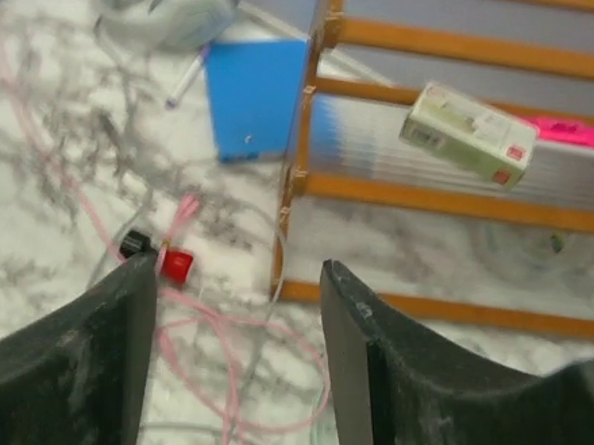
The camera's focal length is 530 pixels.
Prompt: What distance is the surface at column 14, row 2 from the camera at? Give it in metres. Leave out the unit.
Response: 0.76

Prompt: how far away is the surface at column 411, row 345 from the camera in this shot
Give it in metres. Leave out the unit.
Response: 0.09

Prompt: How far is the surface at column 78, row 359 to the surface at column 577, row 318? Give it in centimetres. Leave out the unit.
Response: 61

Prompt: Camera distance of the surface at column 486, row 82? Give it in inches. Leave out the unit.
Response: 28

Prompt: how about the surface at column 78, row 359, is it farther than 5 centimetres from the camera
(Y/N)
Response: Y

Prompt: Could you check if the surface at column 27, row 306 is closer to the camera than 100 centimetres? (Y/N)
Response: Y

